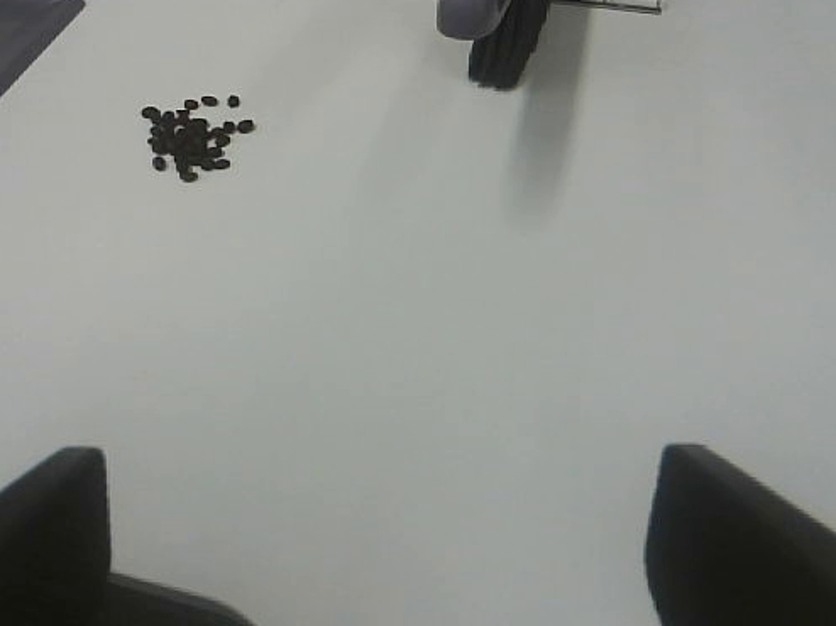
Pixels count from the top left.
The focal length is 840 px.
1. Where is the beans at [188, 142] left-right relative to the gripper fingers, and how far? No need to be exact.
Left by 11 centimetres
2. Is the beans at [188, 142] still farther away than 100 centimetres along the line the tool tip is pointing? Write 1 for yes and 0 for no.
0
